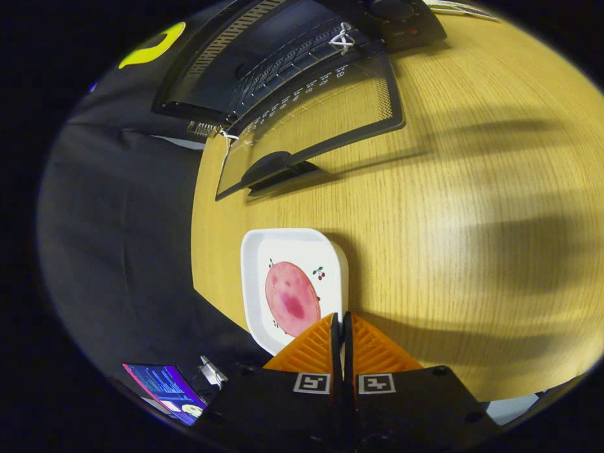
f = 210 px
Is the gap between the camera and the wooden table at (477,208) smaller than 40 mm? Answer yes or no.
no
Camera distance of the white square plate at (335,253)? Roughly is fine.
5 in.
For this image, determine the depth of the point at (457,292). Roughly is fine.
About 4 in from the camera.
